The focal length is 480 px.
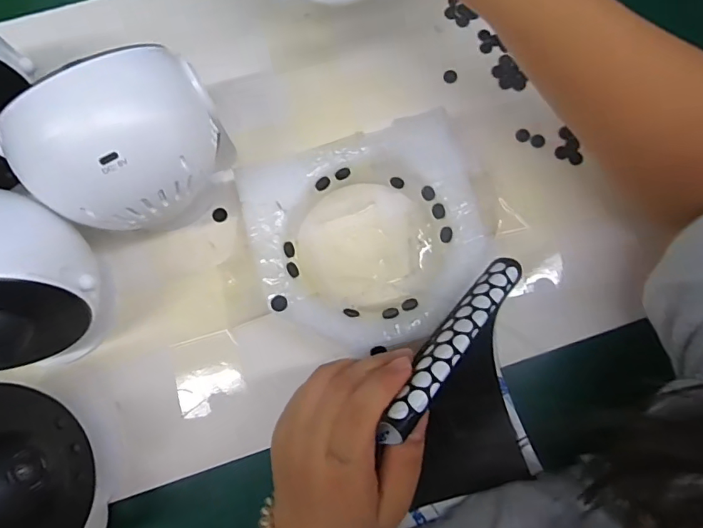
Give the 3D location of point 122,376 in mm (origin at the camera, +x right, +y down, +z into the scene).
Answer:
(-152, 75, 322)

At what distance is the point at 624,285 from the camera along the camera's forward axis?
13.25 inches

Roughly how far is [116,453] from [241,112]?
0.822ft

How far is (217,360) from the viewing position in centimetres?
32.6

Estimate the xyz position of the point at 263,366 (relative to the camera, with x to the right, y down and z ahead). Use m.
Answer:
(-0.059, 0.069, 0.324)

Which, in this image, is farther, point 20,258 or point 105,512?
point 105,512

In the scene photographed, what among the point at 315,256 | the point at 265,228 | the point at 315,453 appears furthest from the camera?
the point at 315,256

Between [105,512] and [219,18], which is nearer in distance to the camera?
[105,512]

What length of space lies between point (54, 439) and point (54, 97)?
183 millimetres

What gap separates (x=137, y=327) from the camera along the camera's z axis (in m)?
0.330

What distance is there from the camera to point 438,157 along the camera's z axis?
313 millimetres

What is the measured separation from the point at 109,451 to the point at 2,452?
80 mm

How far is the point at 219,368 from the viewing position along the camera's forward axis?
325mm

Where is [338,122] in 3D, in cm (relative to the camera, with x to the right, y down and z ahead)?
(-1.0, -10.7, 36.5)

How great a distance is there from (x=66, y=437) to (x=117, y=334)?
7.3 centimetres

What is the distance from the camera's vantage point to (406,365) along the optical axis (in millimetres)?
231

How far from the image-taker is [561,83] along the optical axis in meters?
0.281

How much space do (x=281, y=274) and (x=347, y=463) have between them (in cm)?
12.6

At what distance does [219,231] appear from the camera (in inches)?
13.37

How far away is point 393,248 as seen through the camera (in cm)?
34.2

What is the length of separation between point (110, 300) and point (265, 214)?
12.8 centimetres

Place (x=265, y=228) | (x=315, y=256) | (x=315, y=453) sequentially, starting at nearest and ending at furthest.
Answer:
(x=315, y=453), (x=265, y=228), (x=315, y=256)

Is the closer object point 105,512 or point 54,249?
point 54,249
